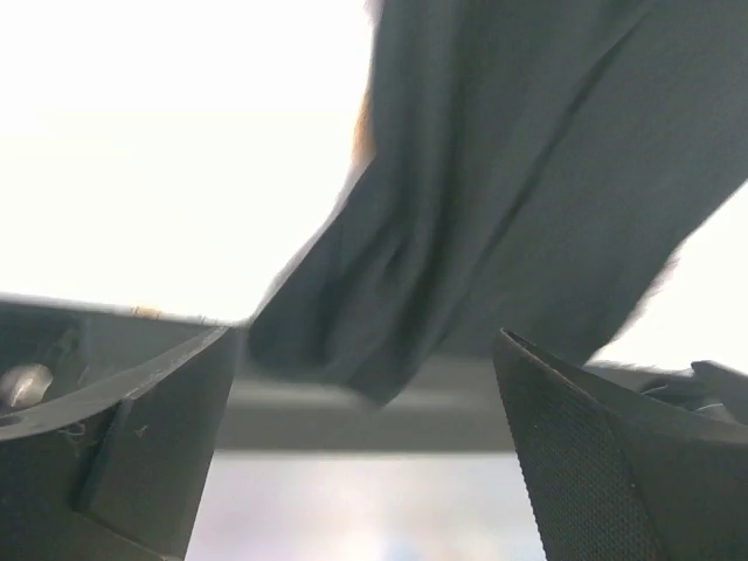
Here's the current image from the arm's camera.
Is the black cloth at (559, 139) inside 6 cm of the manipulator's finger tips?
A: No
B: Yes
A
